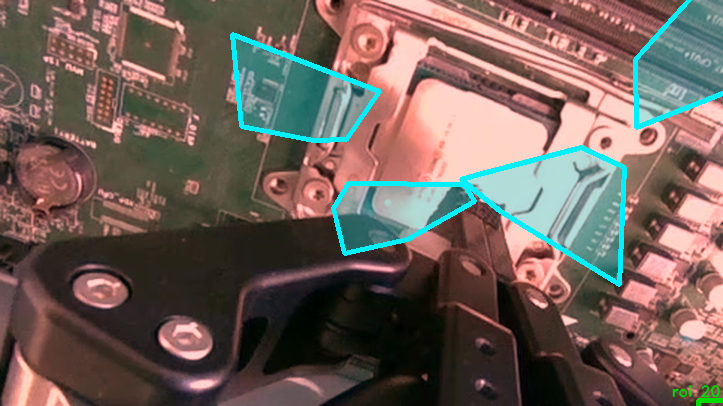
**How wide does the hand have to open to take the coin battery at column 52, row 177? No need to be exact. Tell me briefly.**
Close to 2 cm.

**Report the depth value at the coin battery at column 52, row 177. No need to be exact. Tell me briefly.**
18 cm, roughly.

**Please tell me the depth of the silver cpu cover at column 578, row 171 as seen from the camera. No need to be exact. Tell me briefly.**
17 cm from the camera.

